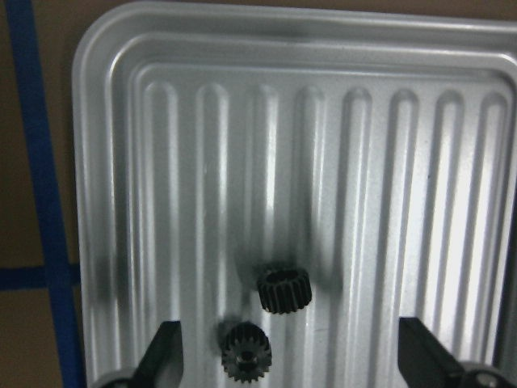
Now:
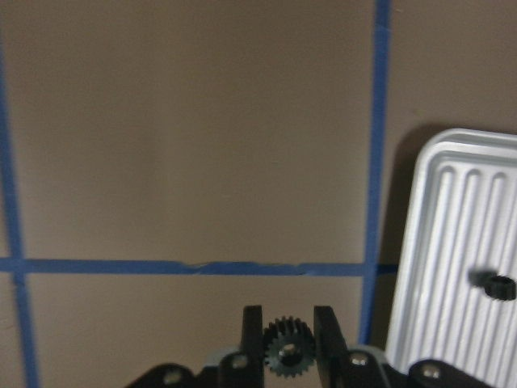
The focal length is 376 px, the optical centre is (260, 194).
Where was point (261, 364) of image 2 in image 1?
on the gripper
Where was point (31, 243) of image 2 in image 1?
out of view
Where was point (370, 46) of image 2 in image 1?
out of view
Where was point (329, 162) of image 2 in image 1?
out of view
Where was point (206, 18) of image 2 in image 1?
out of view
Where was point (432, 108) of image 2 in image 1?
out of view
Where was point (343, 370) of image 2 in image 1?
on the gripper
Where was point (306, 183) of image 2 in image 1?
out of view
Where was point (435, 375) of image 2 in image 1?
on the gripper
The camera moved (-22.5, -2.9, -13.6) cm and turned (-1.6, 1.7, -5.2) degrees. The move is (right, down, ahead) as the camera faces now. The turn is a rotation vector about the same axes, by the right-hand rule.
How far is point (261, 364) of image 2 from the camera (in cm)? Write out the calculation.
Match in image 1: it moves with the camera, so can't triangulate
Estimated depth ~ 11.7 cm
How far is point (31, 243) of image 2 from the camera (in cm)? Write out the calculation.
Match in image 1: out of view, so can't triangulate
Estimated depth ~ 26.9 cm
